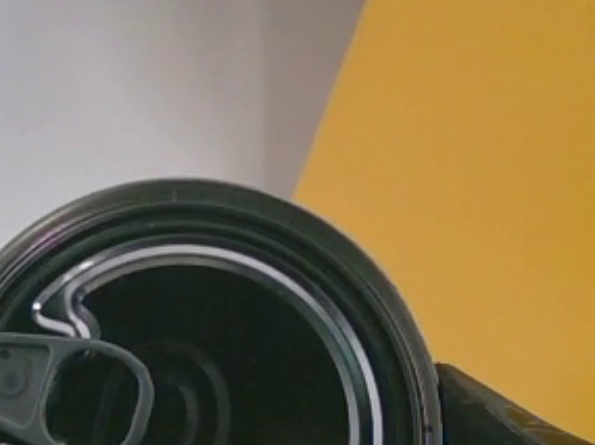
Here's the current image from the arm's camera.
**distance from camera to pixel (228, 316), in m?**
0.14

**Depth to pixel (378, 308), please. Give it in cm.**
14

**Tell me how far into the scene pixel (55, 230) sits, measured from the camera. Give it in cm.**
13

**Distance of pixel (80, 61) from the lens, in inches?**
23

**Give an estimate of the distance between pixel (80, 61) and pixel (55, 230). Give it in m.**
0.49

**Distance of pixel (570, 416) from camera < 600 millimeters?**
Yes.

